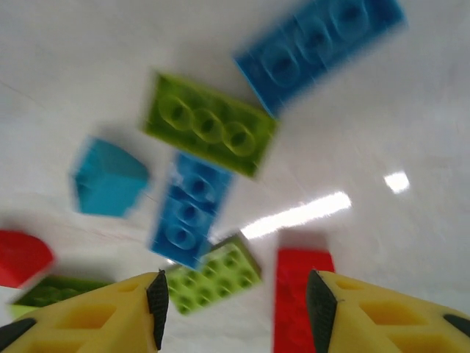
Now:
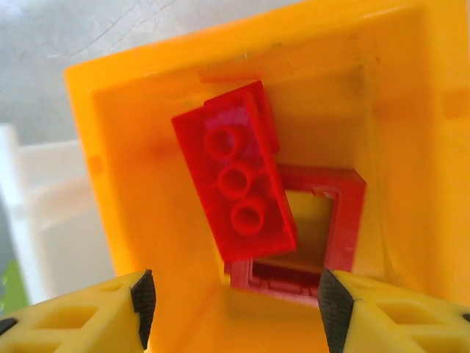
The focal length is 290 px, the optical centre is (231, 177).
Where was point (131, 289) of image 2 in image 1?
on the gripper
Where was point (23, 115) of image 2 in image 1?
out of view
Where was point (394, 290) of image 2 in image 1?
on the gripper
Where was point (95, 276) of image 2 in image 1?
out of view
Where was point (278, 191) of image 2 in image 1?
moved
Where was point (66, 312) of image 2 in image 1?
on the gripper
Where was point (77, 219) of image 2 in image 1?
out of view
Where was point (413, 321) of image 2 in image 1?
on the gripper
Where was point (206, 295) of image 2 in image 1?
out of view
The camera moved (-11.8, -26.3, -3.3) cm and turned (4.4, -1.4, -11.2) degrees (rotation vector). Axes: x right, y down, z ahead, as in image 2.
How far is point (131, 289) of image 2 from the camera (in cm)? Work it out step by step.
Same point in image 1: it moves with the camera, so can't triangulate
Depth ≈ 7.7 cm
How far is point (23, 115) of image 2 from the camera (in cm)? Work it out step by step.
Same point in image 1: out of view, so can't triangulate
Depth ≈ 19.9 cm
